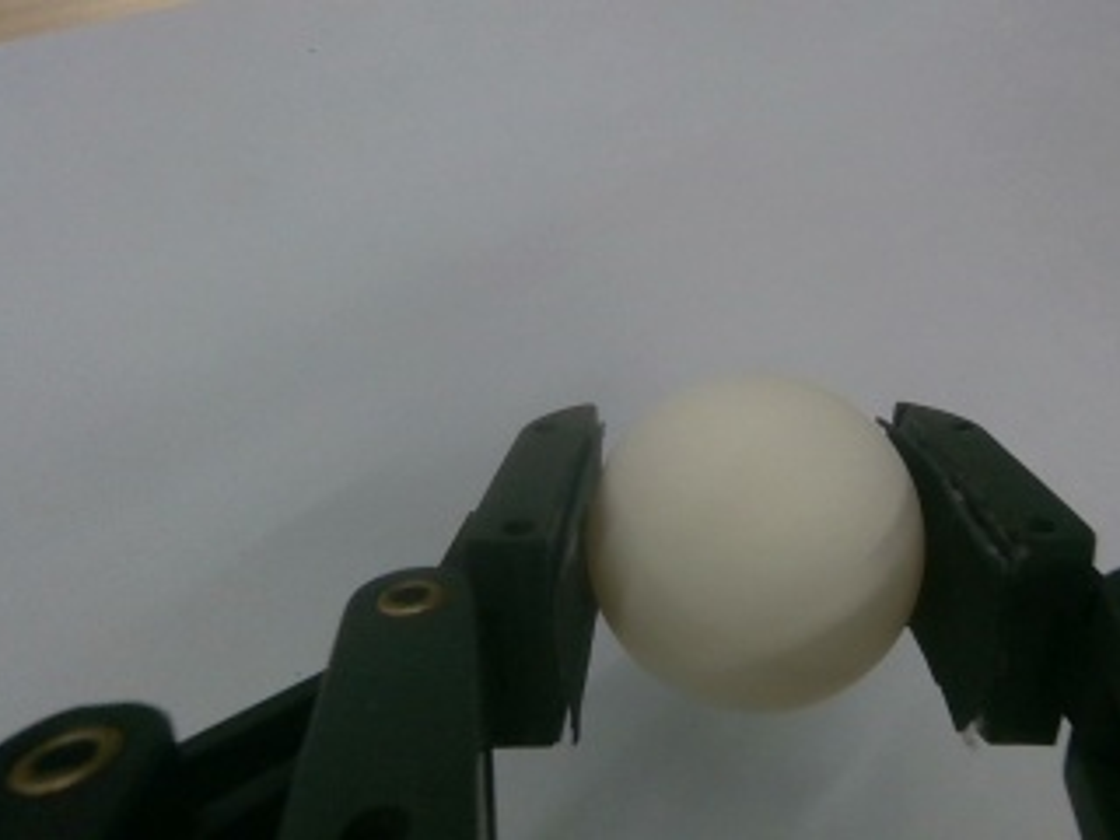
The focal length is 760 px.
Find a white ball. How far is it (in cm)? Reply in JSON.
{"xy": [757, 526], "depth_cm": 6.9}
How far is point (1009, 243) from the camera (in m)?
0.213
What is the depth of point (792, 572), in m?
0.070
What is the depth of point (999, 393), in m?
0.182
